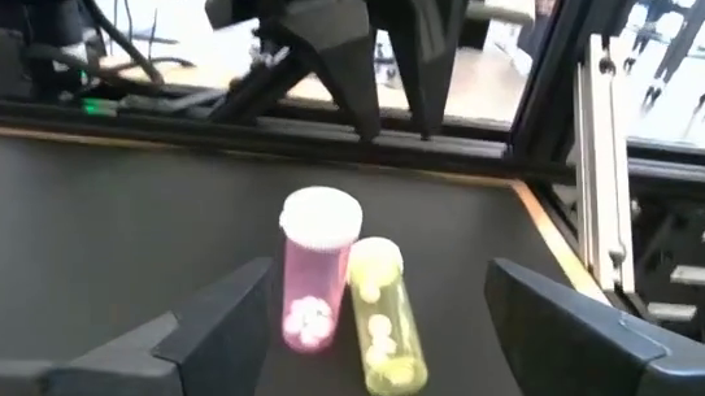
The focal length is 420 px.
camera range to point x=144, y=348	0.060 metres.
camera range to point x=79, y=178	0.248 metres.
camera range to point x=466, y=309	0.199 metres.
